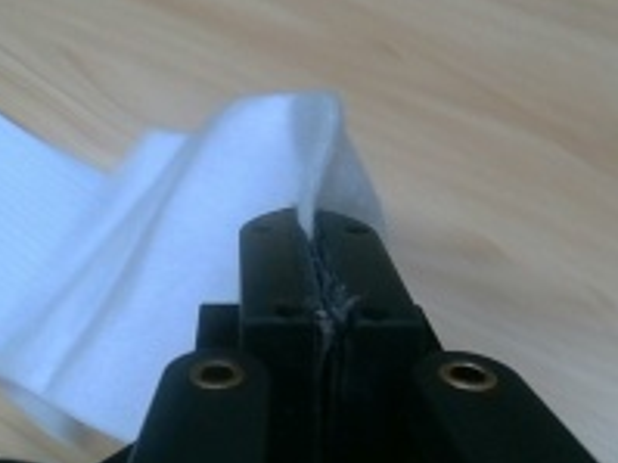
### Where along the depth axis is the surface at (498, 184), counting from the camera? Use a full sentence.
Measured from the camera, the surface at (498, 184) is 24.2 centimeters away.

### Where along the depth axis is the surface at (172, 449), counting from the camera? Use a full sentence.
Measured from the camera, the surface at (172, 449) is 6.0 centimeters away.

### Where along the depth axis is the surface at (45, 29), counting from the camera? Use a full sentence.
Measured from the camera, the surface at (45, 29) is 28.0 centimeters away.

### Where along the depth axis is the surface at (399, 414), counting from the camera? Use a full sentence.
Measured from the camera, the surface at (399, 414) is 7.8 centimeters away.

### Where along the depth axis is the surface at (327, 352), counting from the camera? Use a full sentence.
Measured from the camera, the surface at (327, 352) is 8.2 centimeters away.

